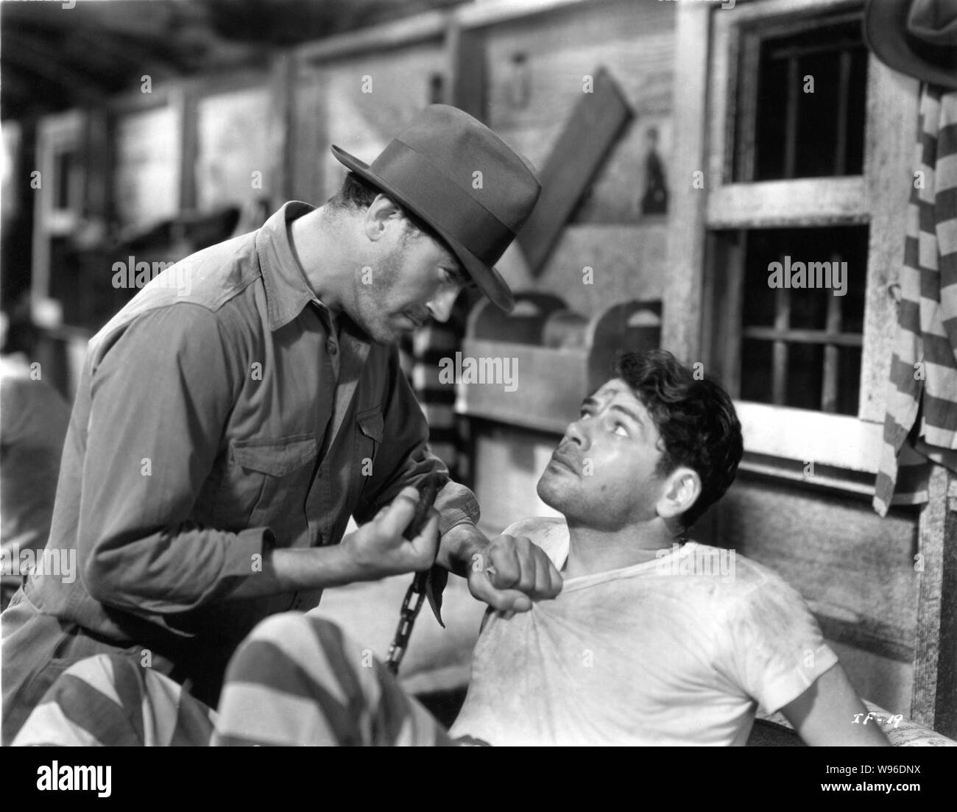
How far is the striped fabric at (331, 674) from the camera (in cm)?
172.3
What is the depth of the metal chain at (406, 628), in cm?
254.5
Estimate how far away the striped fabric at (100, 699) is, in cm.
198.9
